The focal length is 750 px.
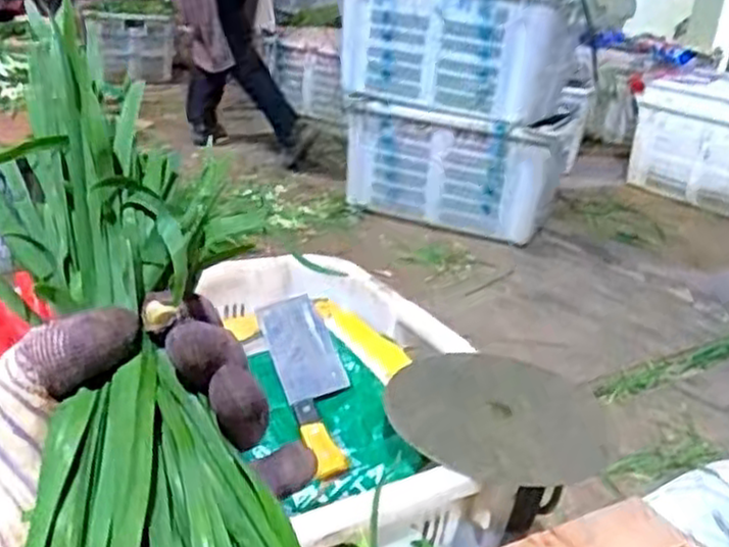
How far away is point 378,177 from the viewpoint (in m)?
2.01

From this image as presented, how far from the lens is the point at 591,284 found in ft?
5.78

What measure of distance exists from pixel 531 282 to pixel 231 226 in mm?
776

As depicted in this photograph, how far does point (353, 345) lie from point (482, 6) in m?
1.20

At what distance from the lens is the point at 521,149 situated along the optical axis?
1862 millimetres

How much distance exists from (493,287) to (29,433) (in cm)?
152.1

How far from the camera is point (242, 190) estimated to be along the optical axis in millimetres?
2108

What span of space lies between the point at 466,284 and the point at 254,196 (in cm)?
69.4

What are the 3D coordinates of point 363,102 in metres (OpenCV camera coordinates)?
(-0.001, -0.444, 1.958)

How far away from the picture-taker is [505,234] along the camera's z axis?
1.93m

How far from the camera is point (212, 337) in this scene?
265mm

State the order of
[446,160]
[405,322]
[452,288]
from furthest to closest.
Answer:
1. [446,160]
2. [452,288]
3. [405,322]

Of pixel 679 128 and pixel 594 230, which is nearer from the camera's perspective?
pixel 594 230

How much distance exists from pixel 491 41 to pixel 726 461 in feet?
3.48

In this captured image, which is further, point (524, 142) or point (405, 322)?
point (524, 142)

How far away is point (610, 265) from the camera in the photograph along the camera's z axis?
6.188 feet

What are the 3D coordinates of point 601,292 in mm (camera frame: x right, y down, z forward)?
(544, 43, 1726)

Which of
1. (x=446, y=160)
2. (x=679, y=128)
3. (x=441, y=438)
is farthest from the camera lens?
(x=679, y=128)

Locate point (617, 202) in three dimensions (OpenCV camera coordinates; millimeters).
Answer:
(796, -224, 2375)

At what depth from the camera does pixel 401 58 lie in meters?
1.86

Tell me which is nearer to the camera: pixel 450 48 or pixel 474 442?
pixel 474 442

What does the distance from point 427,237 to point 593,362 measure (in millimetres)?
607

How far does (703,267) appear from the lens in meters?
1.99
